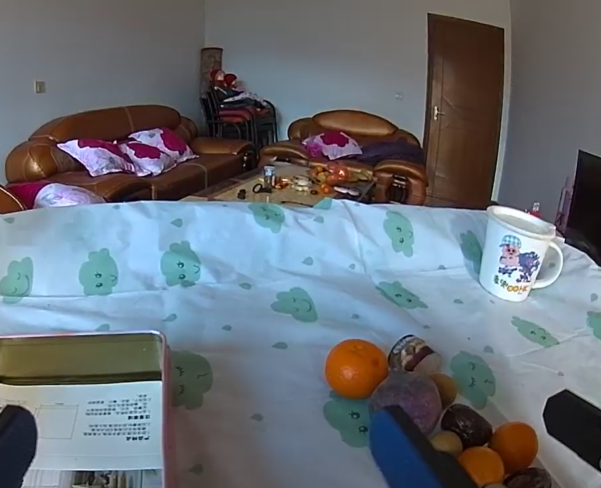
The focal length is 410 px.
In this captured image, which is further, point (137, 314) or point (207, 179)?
point (207, 179)

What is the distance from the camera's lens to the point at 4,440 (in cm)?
6.7

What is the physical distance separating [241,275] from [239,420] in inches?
8.71

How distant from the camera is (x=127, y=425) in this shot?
22.3 cm

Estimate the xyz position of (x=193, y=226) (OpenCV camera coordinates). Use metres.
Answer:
(-0.123, -0.021, 0.457)

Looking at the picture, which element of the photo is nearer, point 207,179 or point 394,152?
point 207,179

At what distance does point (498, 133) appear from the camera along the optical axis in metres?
4.077

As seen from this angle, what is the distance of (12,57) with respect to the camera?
2.035m

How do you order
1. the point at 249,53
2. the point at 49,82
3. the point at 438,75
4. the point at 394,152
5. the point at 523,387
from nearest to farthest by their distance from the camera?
the point at 523,387 < the point at 49,82 < the point at 394,152 < the point at 438,75 < the point at 249,53

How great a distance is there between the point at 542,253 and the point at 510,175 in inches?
164.45

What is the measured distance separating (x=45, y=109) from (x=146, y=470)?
3052 mm

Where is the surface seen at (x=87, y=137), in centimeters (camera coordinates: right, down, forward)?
(-146.2, -80.8, 252.0)

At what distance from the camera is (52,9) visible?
2264 mm

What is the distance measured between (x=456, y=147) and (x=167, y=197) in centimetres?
326.5

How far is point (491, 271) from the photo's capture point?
1.572ft

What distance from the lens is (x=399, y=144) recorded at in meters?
3.788

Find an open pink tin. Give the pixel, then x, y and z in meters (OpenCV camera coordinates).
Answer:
(62, 477), at (-0.131, 0.134, 0.173)

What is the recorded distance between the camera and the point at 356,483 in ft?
0.684
